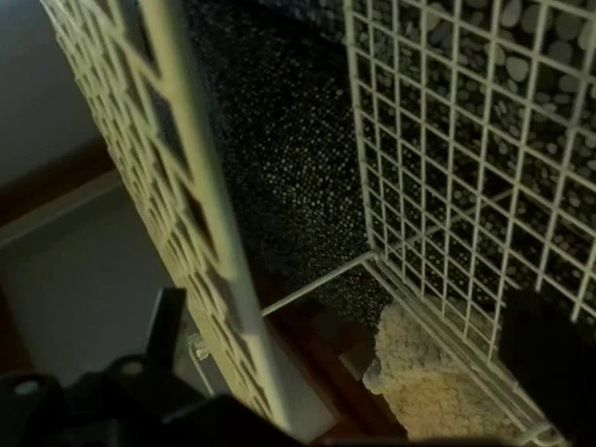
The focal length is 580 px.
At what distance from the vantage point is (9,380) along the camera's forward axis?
0.328ft

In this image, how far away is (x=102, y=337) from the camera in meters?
1.30

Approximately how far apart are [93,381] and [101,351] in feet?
4.13

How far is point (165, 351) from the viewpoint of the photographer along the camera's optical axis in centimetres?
12.1

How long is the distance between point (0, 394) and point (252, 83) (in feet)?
2.30

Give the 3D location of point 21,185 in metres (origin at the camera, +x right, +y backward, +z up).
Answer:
(-0.741, -1.491, 0.102)

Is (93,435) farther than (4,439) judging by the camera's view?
Yes

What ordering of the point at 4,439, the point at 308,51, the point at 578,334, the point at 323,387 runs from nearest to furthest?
the point at 4,439 < the point at 578,334 < the point at 308,51 < the point at 323,387

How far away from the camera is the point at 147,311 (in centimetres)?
134.9

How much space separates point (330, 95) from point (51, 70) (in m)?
0.95

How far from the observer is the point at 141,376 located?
107 mm

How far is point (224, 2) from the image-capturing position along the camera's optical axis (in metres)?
0.88

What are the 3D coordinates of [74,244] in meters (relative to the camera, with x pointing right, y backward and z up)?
(-0.596, -1.490, -0.056)

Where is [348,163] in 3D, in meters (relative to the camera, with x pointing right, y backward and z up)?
(0.054, -0.654, 0.066)

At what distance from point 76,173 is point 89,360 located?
55.0cm

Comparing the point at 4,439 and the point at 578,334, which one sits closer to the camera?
the point at 4,439

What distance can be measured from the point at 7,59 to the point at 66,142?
28.3cm

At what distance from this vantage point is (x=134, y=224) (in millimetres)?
1531

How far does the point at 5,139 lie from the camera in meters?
1.39

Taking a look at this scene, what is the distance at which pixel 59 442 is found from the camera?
0.337 feet

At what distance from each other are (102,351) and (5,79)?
0.68m

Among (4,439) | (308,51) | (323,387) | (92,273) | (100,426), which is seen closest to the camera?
(4,439)
